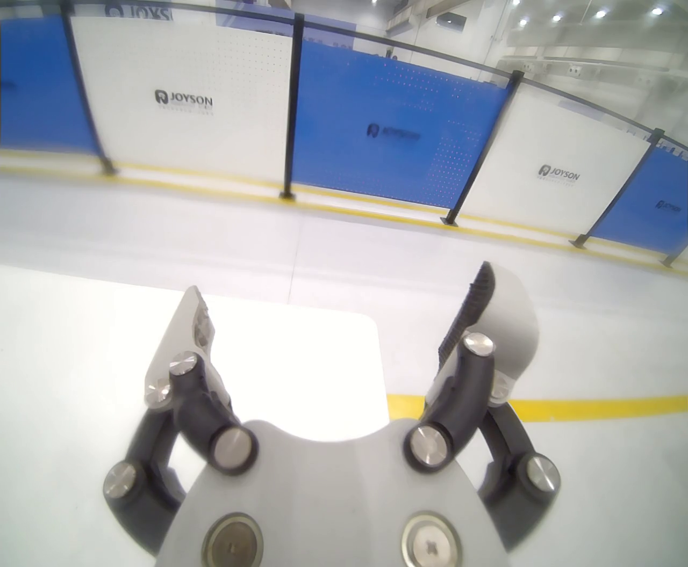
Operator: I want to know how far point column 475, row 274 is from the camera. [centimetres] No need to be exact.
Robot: About 177 cm
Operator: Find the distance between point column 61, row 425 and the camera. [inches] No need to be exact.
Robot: About 11 in
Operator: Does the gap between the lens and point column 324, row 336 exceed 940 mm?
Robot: Nope
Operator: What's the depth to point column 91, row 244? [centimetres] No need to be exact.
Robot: About 142 cm
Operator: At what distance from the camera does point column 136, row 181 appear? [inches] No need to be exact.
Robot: About 76 in
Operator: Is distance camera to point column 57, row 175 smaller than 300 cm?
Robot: Yep
